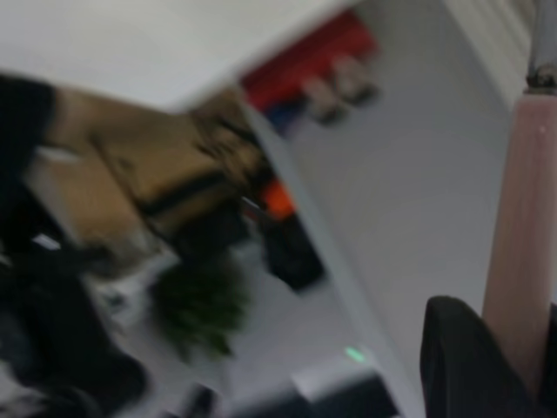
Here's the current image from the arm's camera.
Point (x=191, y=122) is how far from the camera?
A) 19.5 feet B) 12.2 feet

B)

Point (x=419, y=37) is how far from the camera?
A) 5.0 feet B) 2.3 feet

A)

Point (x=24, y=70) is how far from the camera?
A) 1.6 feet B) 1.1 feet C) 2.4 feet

A)

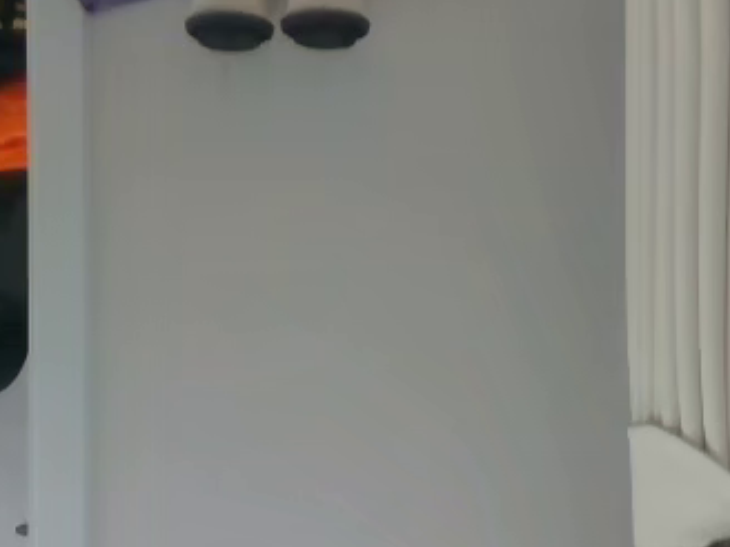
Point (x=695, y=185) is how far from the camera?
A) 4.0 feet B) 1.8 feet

A)

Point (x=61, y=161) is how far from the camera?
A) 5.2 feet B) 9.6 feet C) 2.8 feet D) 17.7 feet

A)

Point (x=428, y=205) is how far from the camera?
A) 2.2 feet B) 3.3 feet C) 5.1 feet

C)

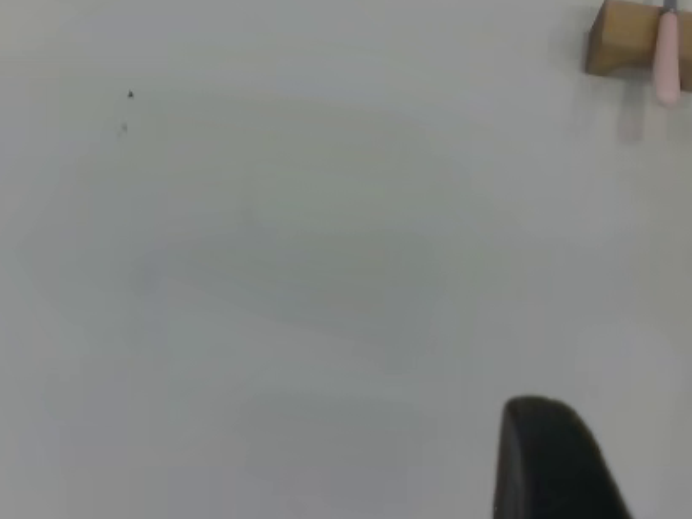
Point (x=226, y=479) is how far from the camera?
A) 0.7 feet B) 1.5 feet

B)

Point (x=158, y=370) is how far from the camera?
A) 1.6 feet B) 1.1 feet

A)

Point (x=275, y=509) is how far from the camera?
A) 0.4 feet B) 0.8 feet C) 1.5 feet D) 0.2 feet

C)

